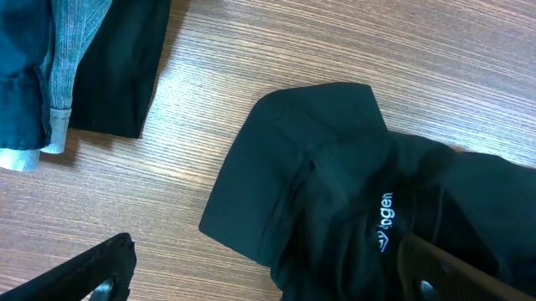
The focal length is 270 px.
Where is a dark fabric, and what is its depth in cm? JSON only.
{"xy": [115, 72], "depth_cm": 19.0}
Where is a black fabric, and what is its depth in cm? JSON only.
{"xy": [18, 134], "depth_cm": 14.9}
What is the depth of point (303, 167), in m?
0.23
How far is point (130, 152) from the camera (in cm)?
23.0
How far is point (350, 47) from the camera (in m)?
0.23
